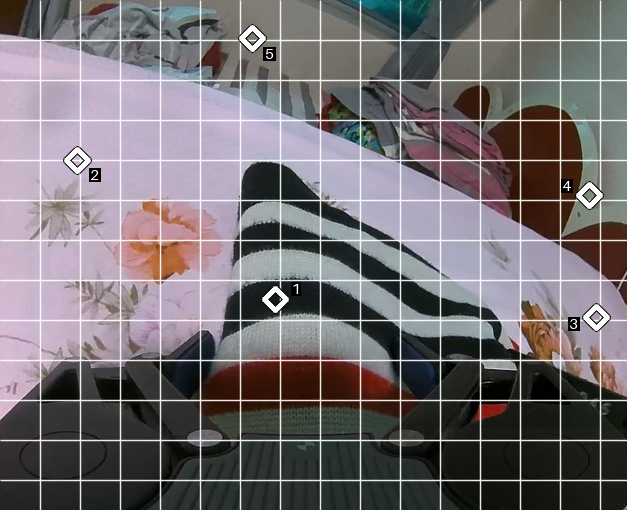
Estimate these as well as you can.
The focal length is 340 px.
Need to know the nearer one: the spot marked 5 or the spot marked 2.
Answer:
The spot marked 2
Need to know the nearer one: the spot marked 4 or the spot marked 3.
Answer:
The spot marked 3
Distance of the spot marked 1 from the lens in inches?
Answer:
Approx. 4.7 inches
